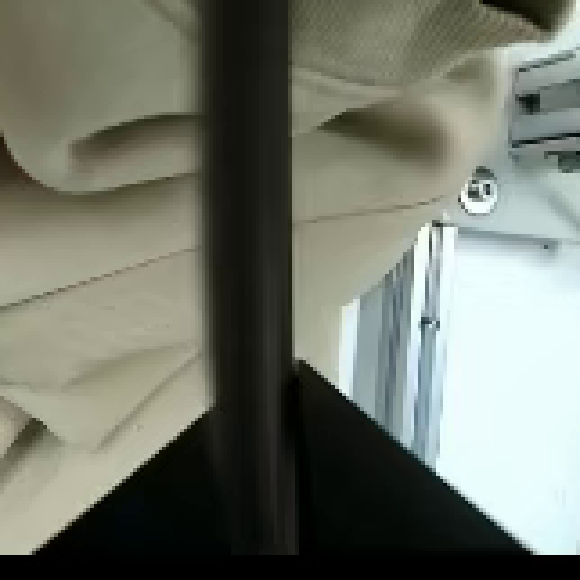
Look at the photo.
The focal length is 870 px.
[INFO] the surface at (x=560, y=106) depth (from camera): 33.7 cm
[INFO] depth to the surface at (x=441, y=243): 35.4 cm
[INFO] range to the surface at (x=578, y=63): 32.7 cm
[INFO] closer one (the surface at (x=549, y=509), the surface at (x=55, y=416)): the surface at (x=55, y=416)
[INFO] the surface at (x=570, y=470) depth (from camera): 40.0 cm
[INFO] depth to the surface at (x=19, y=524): 27.9 cm
